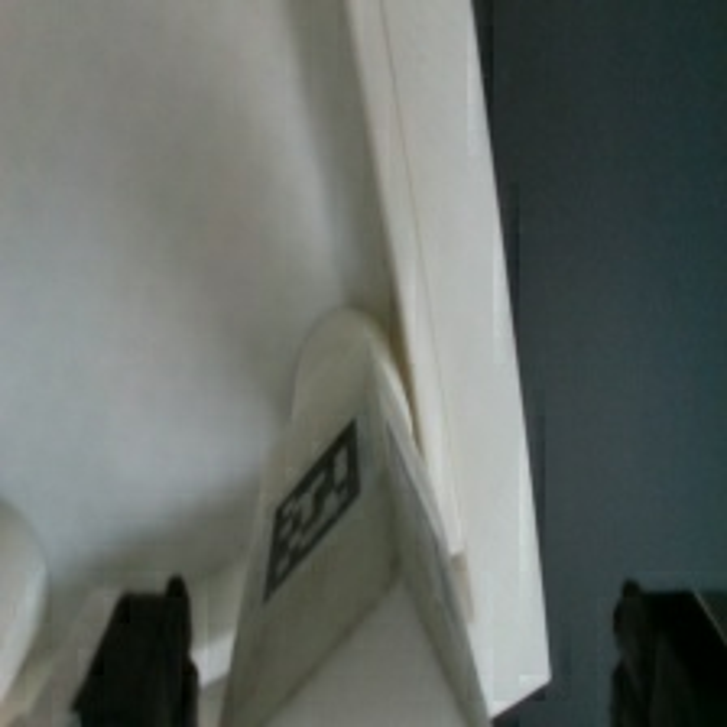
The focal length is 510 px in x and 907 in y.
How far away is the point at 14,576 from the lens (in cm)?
15.2

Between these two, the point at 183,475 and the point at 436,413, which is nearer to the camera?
the point at 436,413

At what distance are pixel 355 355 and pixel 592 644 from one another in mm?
119

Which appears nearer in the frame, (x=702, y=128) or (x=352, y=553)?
(x=352, y=553)

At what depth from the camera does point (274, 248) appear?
6.09 inches

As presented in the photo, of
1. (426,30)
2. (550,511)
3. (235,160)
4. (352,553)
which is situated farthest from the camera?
(550,511)

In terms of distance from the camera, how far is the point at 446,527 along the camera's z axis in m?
0.143

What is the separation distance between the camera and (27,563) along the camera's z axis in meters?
0.156

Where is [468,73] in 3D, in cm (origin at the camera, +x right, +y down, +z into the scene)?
(2.4, -3.9, 12.4)

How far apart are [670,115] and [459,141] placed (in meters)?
0.081

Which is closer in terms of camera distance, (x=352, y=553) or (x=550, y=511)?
(x=352, y=553)

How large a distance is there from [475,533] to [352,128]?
0.246 ft

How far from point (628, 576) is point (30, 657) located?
200 millimetres

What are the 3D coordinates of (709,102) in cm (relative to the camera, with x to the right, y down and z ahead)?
(10.7, -4.5, 16.1)

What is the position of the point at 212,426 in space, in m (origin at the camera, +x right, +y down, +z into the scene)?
(-0.049, 0.012, 0.161)

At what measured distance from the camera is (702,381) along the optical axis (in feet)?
0.579

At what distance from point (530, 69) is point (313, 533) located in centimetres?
10.8

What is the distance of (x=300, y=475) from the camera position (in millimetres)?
113

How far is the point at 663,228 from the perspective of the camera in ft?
0.546

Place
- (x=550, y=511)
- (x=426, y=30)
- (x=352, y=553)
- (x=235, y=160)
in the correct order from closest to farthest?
(x=352, y=553), (x=426, y=30), (x=235, y=160), (x=550, y=511)

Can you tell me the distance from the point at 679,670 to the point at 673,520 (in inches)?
5.11

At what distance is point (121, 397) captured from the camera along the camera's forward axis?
157 mm

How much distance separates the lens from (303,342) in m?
0.160
